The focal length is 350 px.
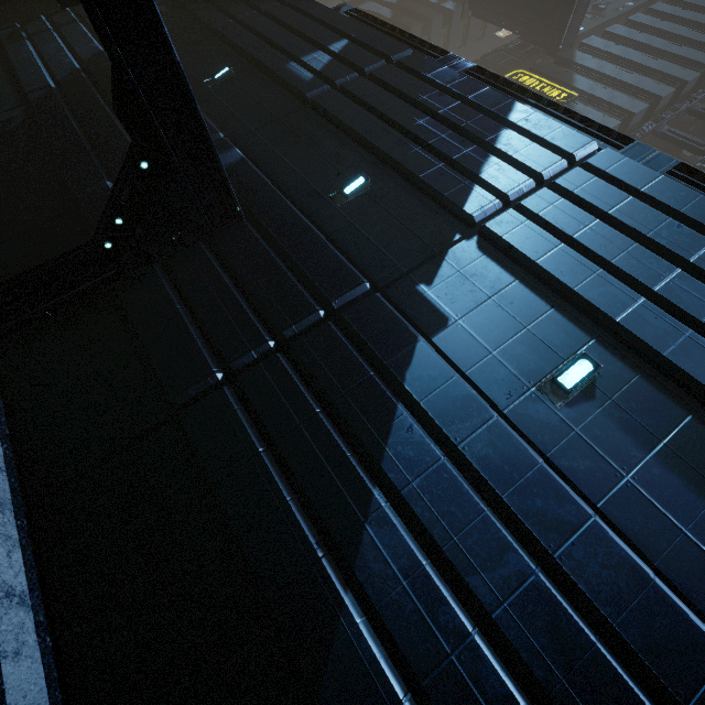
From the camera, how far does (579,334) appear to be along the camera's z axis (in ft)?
17.9

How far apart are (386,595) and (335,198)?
6.90 metres

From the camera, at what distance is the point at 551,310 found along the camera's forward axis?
5711mm

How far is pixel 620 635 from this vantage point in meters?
3.56

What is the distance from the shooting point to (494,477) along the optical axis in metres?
4.36

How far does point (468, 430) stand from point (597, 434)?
1750 millimetres

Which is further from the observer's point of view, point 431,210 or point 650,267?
point 431,210

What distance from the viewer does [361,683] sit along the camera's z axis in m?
3.52

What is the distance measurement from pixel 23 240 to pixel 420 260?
828 centimetres

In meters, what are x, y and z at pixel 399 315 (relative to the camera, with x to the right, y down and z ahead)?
(0.75, -0.59, 5.66)

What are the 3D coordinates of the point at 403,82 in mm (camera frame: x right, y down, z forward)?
(1319, -6965, 9078)

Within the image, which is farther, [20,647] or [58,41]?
[58,41]

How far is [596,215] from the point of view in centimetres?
648

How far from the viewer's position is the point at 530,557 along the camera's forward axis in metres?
3.99

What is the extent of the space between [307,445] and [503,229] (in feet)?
16.6

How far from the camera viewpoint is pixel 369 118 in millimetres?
8383

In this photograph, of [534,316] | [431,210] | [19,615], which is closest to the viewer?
[19,615]

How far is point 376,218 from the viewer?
7023mm

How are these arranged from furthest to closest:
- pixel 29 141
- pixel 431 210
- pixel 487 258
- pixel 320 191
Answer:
pixel 29 141 > pixel 320 191 > pixel 431 210 > pixel 487 258

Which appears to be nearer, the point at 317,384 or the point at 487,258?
the point at 317,384

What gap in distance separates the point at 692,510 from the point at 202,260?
8062 millimetres

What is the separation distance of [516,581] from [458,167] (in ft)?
23.8

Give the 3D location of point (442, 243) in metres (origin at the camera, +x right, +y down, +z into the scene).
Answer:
(1.67, -2.02, 6.57)
